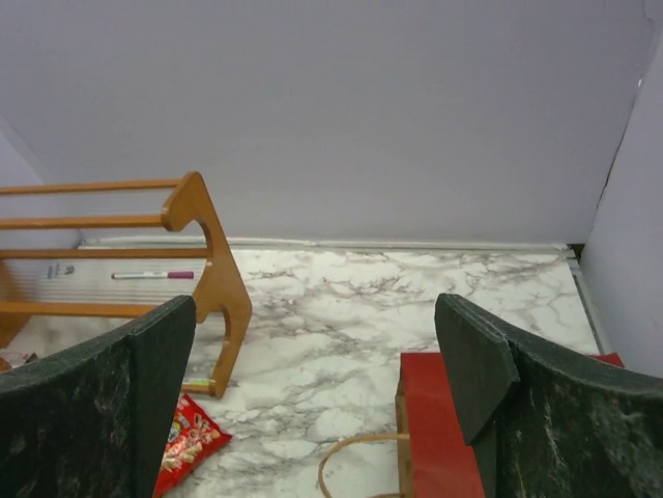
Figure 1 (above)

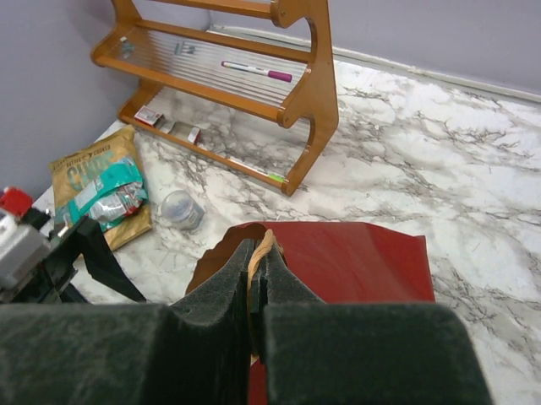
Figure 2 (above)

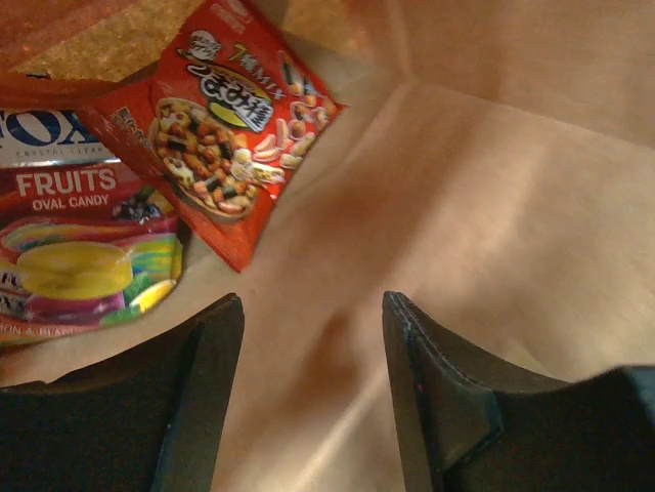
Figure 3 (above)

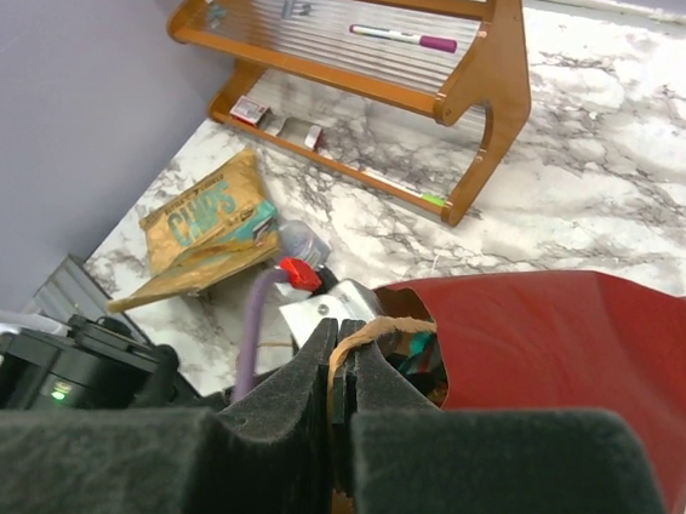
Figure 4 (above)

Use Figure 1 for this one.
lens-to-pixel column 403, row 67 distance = 63.4 centimeters.
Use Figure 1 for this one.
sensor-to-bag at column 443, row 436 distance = 41.4 centimeters.
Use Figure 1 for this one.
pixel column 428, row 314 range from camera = 71.1 centimeters.
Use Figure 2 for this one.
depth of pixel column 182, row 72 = 60.1 centimeters.
